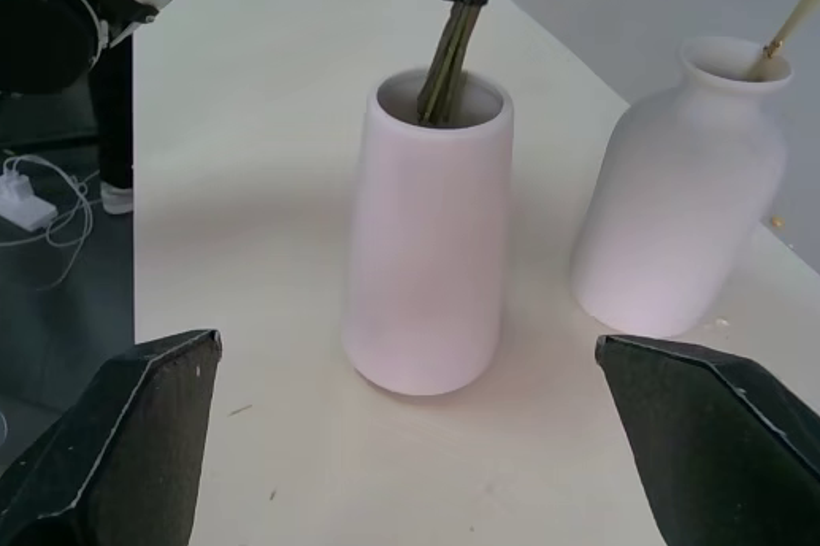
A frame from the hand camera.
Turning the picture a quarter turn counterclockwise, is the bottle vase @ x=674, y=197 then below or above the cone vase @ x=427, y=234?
above
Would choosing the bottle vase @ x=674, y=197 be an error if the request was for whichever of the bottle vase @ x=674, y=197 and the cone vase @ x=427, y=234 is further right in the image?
no
